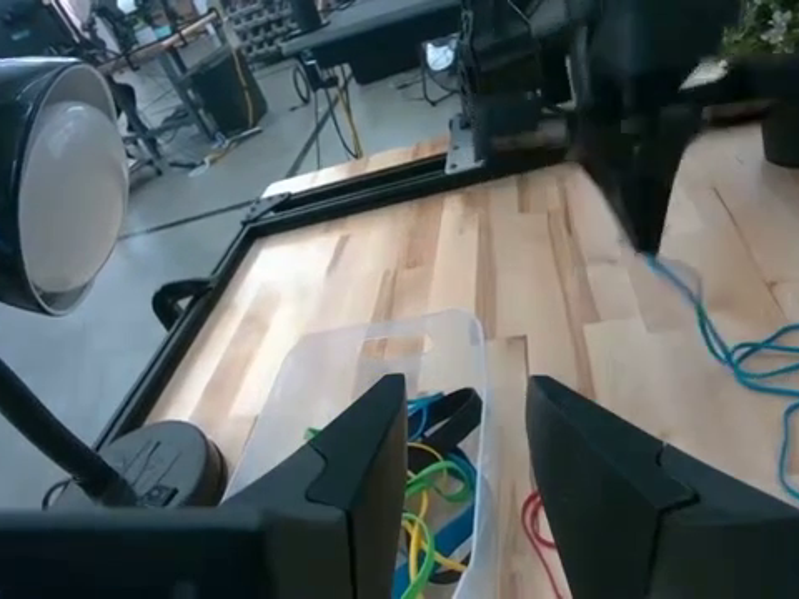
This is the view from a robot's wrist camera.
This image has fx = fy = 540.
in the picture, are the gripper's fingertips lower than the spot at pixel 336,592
No.

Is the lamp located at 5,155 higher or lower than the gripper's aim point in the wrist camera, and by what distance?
Up by 3.8 cm.

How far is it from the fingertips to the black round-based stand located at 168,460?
About 36.9 cm.

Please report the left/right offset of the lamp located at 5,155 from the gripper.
Left by 18.2 cm.

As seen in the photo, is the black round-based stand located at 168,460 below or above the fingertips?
Below.

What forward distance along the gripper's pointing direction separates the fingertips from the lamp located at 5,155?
About 13.2 cm.

